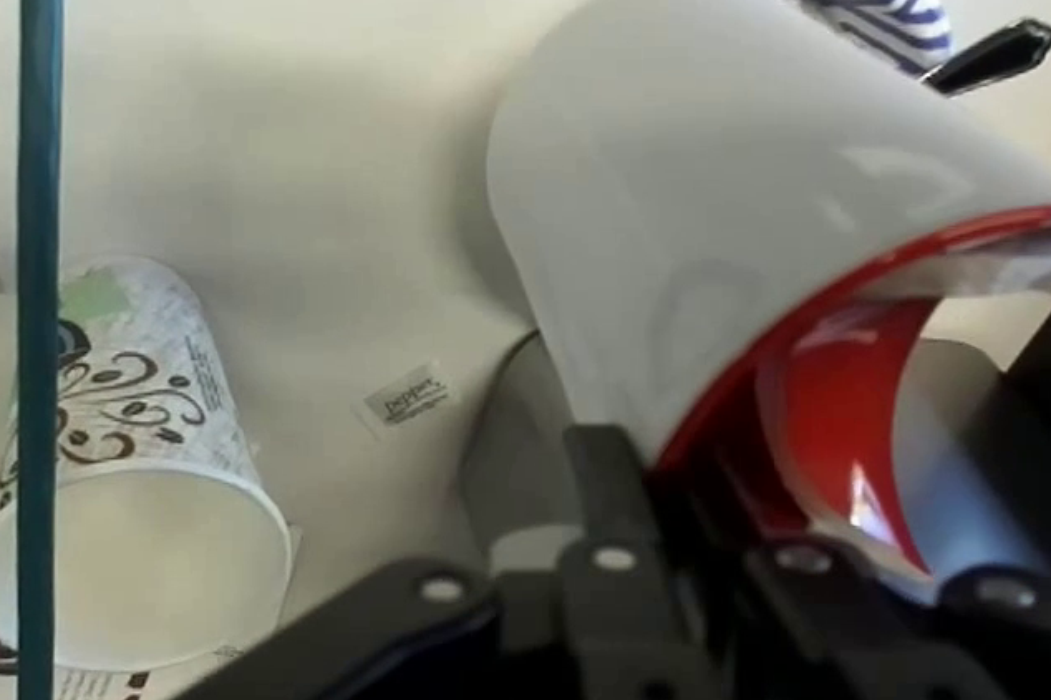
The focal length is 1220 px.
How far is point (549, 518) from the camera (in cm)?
44.4
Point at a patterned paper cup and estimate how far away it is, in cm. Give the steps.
Position in the image: (171, 525)
Edges: (172, 271), (172, 662)
Span in pixels = 662 - 271 = 391 px
True span ≈ 12.7 cm
Depth = focal length × true span / span in pixels = 1220 × 12.7 / 391 = 39.6 cm
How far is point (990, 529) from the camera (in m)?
0.438
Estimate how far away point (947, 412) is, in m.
0.489
